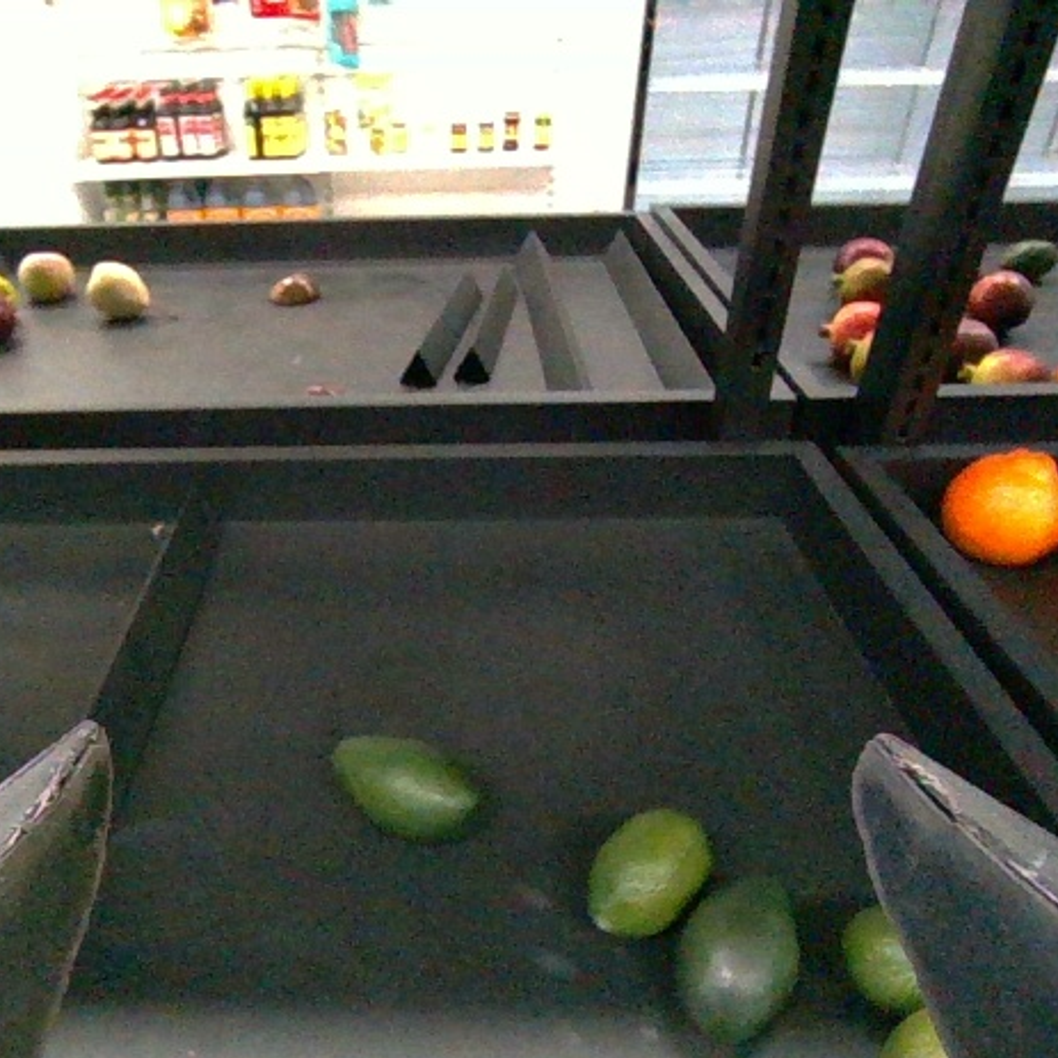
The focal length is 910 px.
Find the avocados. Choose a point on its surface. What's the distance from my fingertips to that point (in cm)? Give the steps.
Where the fingertips would meet: at (478, 763), depth ≈ 10.0 cm
Avocados: at (407, 784), depth ≈ 56.3 cm
Forward = object depth - fingertip depth = 56.3 - 10.0 = 46.3 cm
Right of the fingertips ≈ -0.7 cm
Down from the fingertips ≈ 11.7 cm
Total distance = √(forward² + right² + down²) = √(46.3² + (-0.7)² + 11.7²) = 47.8 cm
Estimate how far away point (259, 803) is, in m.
0.607
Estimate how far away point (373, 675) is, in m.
0.711
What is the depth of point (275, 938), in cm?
52.5
